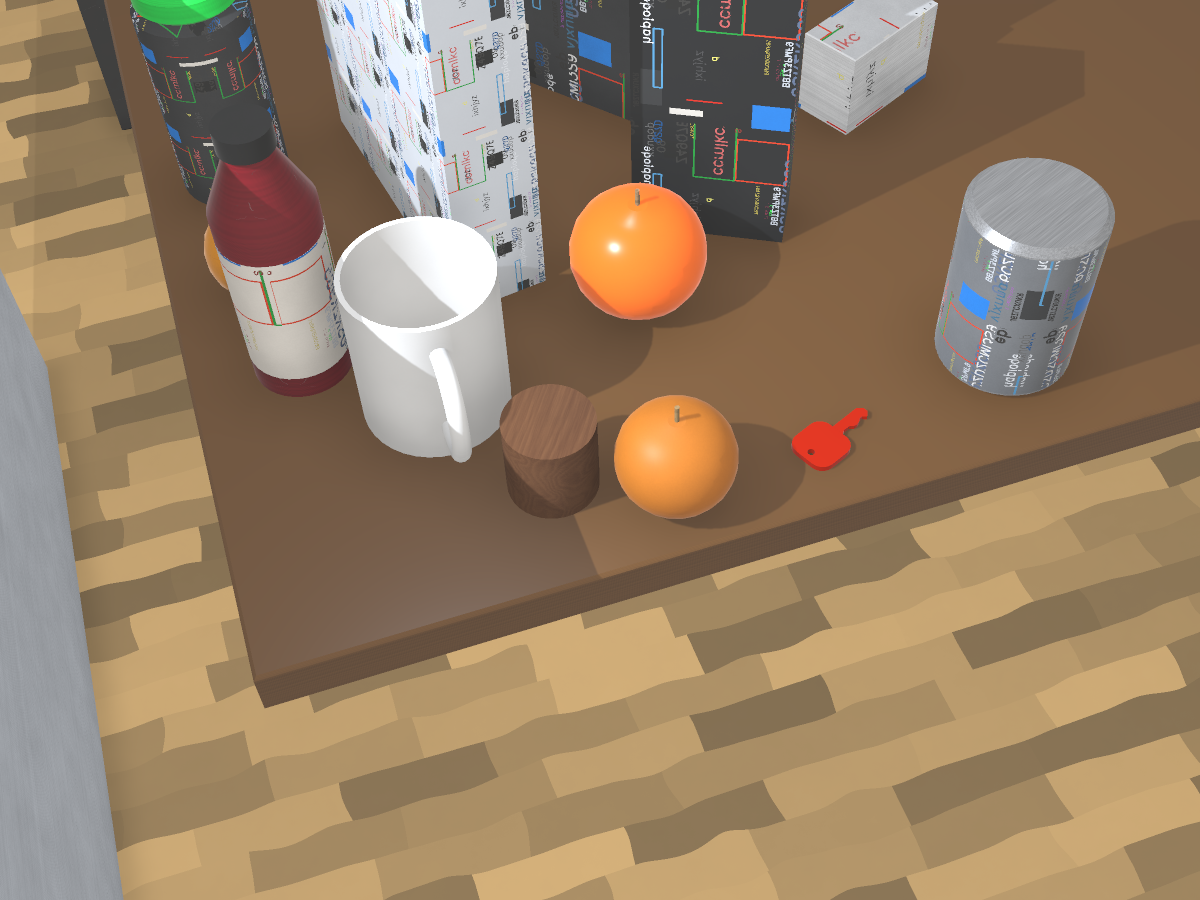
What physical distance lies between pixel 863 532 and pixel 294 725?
0.72m

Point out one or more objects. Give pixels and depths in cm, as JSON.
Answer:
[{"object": "box", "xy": [865, 59], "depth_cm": 91.7}, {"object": "key", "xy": [826, 441], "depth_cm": 79.9}]

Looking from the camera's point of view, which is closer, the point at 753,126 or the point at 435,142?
the point at 435,142

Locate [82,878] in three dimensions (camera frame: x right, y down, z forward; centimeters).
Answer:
(-49.1, 40.6, 143.2)

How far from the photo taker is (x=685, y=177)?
870mm

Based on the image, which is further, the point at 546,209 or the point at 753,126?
the point at 546,209

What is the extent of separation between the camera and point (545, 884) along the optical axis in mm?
1587

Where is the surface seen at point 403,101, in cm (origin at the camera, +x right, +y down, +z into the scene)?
(-10.5, -18.6, 80.7)

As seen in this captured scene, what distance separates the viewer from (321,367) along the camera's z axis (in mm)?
820

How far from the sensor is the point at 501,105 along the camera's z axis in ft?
2.53

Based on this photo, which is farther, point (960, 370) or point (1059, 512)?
point (1059, 512)

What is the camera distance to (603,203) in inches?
32.43

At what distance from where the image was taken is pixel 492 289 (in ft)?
2.44

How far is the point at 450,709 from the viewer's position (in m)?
1.72

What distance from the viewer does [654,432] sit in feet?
2.42

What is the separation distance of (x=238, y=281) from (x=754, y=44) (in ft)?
0.96

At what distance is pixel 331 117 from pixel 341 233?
0.361 ft

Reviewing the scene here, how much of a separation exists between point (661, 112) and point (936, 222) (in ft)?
0.61
